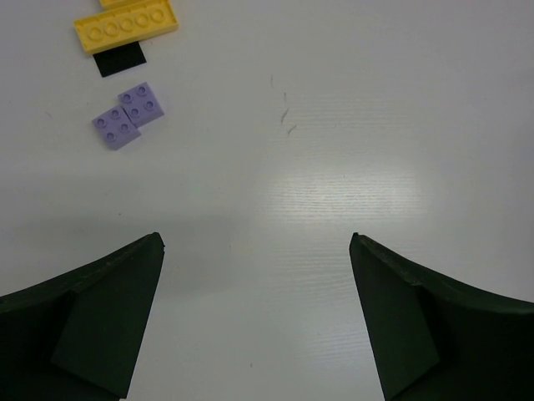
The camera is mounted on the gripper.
Suppose the planner flips the frame vertically. Which side, right or left, holds the yellow brick located at 142,20?
[A] right
[B] left
[B]
Would cropping away the right half of this picture keep the purple brick located at 139,102 in view?
[A] no
[B] yes
[B]
